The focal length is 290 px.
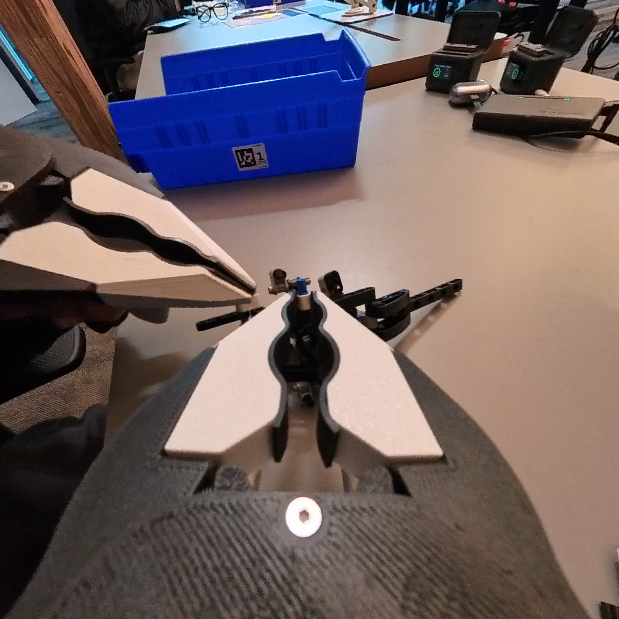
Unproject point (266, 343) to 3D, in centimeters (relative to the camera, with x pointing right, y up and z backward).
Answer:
(-1.5, -1.2, -9.6)

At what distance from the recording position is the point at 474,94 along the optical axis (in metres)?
0.45

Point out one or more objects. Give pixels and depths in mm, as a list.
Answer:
- blue bin (252,125): 336 mm
- black toy-brick assembly (400,302): 184 mm

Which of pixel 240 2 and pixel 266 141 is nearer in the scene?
pixel 266 141

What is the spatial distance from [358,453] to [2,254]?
0.15m

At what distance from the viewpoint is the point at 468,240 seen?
27.4cm

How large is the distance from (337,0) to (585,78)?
151.4 cm

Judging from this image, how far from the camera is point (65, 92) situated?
127.6cm

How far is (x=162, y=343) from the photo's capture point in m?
0.23

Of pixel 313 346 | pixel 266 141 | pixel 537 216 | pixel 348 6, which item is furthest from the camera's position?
pixel 348 6

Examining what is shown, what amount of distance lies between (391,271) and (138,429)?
23.1 centimetres

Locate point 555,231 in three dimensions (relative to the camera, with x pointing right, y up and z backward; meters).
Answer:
(0.226, 0.071, -0.269)

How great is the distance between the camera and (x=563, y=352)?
7.66 inches

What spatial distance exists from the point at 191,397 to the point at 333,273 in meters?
0.13

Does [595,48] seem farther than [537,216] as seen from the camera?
Yes

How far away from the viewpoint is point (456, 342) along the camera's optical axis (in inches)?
8.15

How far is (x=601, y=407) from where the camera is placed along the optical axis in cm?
17.0

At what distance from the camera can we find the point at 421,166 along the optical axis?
369 mm
